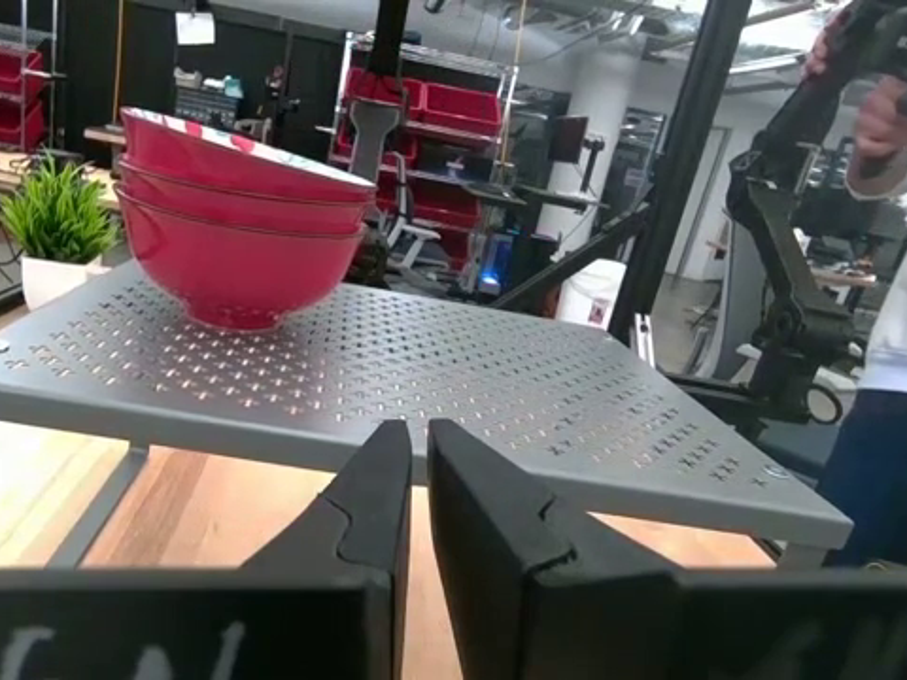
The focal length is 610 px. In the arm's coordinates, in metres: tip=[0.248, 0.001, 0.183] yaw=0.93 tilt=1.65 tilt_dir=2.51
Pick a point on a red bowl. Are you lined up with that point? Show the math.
Red bowl: pixel (244, 274)
Where the gripper would land if lowered straight down: (371, 664)
Error right in the image ≈ -0.060 m
Error up in the image ≈ 0.147 m
Image right, in the arm's axes = (cos(yaw), sin(yaw)) = (cos(0.93), sin(0.93)) = (0.598, 0.802)
Image up, in the arm's axes = (-sin(yaw), cos(yaw)) = (-0.802, 0.598)
Move = error right × image right + error up × image up = -0.060 × (0.598, 0.802) + 0.147 × (-0.802, 0.598) = (-0.154, 0.040) m
New position = tip + move = (0.248, 0.001) + (-0.154, 0.040) = (0.094, 0.041) m
Length of the move = √((-0.154)² + 0.040²) = 0.159 m
Lined up (within 0.02 m)? 0.159 ≥ 0.02, so no
